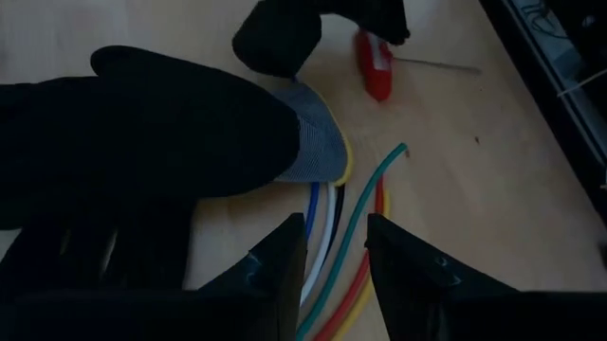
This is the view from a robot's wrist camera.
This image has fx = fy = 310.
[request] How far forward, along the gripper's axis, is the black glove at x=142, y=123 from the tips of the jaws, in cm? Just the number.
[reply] 6.0
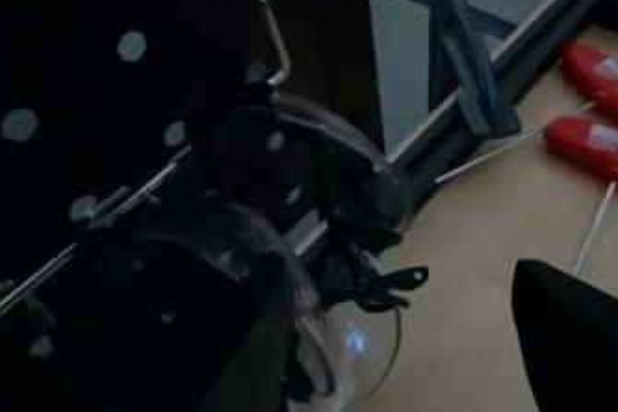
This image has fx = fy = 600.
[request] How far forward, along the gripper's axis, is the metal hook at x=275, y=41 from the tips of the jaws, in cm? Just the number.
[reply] 8.9
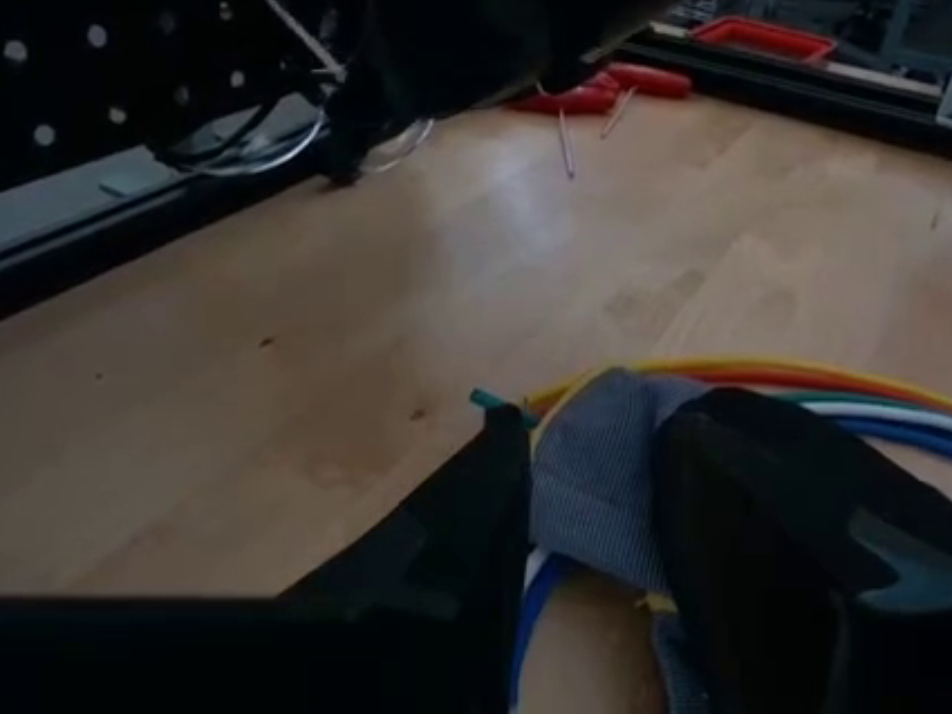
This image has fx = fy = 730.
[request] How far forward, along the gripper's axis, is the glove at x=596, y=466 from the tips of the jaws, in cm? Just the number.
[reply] 7.7
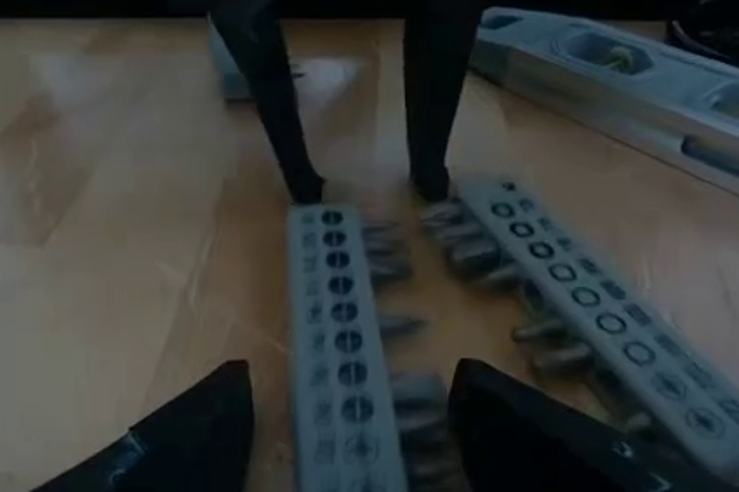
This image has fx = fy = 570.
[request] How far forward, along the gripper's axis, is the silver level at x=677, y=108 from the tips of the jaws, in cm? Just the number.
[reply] 7.3
